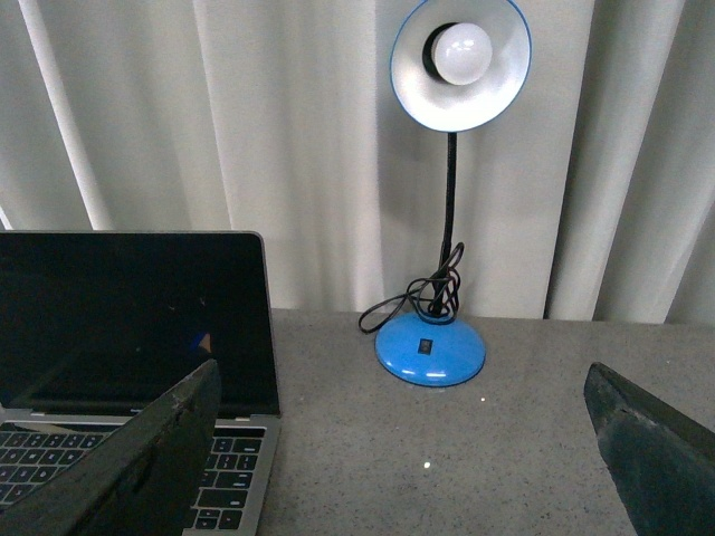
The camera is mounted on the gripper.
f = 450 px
**Question:** Give the pixel coordinates of a blue desk lamp.
**Answer:** (447, 200)

**Question:** please estimate depth for the spot at (498, 141)
**Answer:** 0.504m

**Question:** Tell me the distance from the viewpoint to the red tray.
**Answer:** I don't see the red tray anywhere in the frame.

**Question:** Tell me the distance between the camera and the spot at (520, 213).
**Answer:** 0.545m

